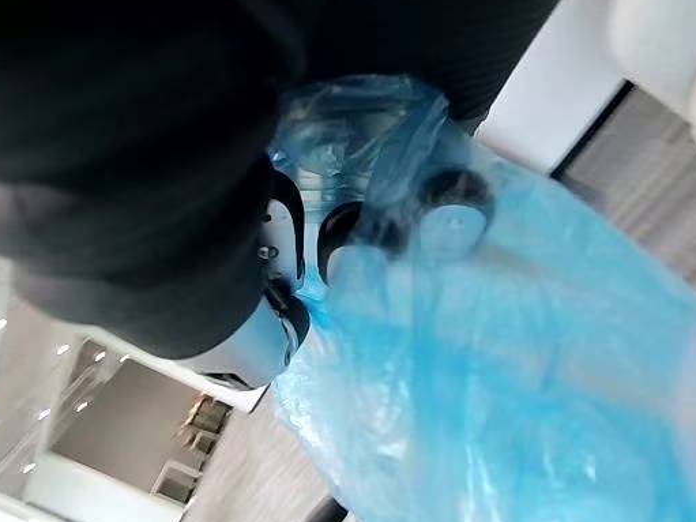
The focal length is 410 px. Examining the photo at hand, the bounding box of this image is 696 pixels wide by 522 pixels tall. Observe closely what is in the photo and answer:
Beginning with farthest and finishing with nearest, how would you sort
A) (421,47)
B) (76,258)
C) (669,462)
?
(669,462) → (421,47) → (76,258)

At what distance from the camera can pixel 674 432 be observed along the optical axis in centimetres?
11.8

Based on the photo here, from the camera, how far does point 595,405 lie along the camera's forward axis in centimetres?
11.8

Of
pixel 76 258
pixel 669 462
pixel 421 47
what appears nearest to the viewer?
pixel 76 258

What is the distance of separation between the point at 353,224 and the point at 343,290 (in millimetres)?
19

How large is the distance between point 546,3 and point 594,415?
10.4cm

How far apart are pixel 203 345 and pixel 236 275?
0.017m

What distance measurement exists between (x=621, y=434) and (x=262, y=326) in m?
0.103

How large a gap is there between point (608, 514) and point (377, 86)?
120mm

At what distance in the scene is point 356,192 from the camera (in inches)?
3.83

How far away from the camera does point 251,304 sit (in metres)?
0.074

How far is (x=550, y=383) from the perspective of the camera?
119mm

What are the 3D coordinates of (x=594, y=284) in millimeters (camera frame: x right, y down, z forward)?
(72, 7, 126)

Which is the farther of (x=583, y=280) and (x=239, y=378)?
(x=583, y=280)

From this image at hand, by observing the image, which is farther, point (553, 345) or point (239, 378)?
point (553, 345)

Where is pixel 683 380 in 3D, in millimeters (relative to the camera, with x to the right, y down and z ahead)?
(95, 34, 123)

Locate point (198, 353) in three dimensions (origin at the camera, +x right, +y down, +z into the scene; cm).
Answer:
(-2.7, 1.7, 7.3)

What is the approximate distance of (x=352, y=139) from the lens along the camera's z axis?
0.299ft

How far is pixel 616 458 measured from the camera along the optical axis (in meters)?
0.114

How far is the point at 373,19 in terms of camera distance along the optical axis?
0.252 feet

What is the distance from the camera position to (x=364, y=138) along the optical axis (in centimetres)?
9.1
